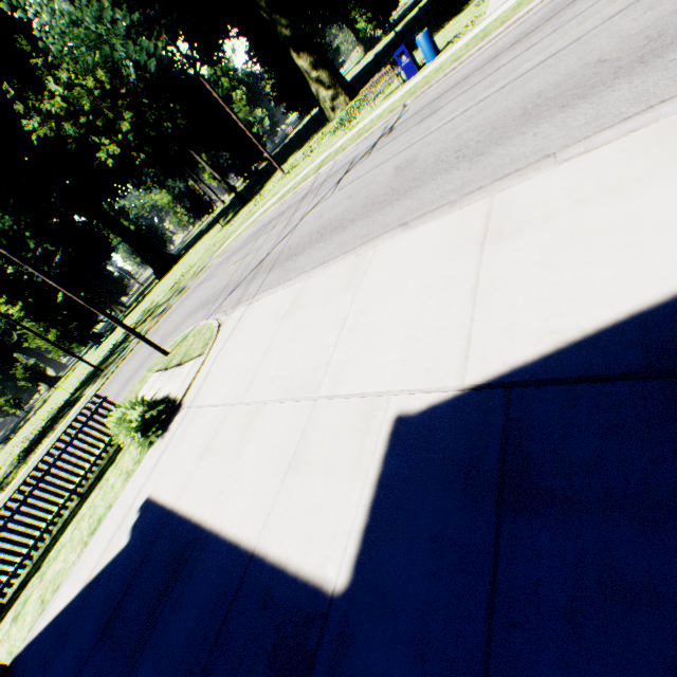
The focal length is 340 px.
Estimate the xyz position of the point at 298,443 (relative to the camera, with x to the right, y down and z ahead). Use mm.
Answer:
(-503, 1334, 4289)

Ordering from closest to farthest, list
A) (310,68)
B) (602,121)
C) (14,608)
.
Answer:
(602,121) → (14,608) → (310,68)

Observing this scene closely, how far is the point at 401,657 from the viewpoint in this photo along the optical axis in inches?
86.5

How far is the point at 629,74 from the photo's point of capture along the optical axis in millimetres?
4469

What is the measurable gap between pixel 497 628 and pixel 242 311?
29.3ft

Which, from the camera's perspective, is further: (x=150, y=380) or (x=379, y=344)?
(x=150, y=380)

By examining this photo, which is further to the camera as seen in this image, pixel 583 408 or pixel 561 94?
pixel 561 94

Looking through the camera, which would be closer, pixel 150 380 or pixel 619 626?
pixel 619 626

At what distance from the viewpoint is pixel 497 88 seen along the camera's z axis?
7.40 m

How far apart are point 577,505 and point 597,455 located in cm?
35

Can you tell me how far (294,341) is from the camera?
615cm

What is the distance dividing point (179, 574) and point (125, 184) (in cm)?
5680

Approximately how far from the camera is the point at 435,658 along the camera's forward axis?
2.08m

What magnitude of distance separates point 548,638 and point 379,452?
1768 millimetres

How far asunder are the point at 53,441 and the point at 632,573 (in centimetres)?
2444

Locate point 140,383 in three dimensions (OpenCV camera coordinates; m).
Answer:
(-7.48, 1.69, 12.76)

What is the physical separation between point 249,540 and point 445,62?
50.9ft

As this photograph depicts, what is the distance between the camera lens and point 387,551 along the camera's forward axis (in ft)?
8.81

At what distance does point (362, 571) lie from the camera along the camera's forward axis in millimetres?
2721

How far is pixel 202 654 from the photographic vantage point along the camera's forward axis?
325cm

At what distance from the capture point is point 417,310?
4.30 meters

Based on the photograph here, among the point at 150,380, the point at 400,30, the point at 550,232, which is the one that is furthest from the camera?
the point at 400,30

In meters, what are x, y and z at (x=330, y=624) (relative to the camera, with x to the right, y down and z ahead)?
(-0.06, 2.22, 2.63)
